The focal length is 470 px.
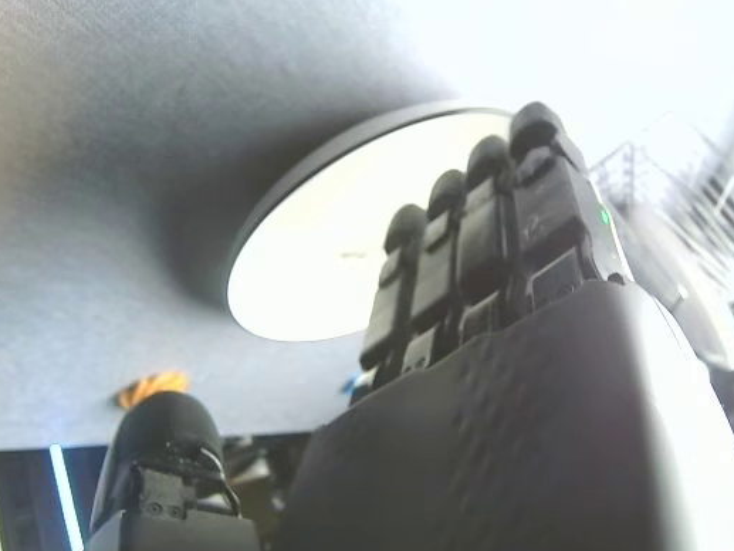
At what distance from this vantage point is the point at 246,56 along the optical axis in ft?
0.517

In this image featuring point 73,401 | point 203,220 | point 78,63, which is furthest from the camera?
point 73,401

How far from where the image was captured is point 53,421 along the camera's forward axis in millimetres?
300

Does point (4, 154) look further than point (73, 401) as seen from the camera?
No

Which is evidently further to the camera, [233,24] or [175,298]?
[175,298]

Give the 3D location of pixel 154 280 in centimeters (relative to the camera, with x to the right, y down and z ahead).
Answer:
(-10.0, 0.3, 23.2)

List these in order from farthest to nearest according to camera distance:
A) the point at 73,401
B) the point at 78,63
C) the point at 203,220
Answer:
the point at 73,401
the point at 203,220
the point at 78,63

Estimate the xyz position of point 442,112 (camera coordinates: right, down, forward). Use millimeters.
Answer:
(28, -61, 176)

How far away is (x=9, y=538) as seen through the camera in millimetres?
466

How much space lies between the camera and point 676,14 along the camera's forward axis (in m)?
0.241

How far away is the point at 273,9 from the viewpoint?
149mm

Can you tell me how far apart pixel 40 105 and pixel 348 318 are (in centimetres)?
19.9

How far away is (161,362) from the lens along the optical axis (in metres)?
0.302

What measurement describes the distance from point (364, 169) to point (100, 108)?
0.368 ft

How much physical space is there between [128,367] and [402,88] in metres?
0.223

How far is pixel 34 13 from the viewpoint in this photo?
0.123m

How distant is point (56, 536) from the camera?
0.496m

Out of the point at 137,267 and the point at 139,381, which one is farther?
the point at 139,381

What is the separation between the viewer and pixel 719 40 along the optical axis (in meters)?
0.285

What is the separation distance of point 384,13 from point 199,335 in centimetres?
21.1

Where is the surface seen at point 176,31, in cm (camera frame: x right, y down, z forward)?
(-5.5, -7.0, 14.3)

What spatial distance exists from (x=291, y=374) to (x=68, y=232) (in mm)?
269

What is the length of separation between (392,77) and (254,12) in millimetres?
62
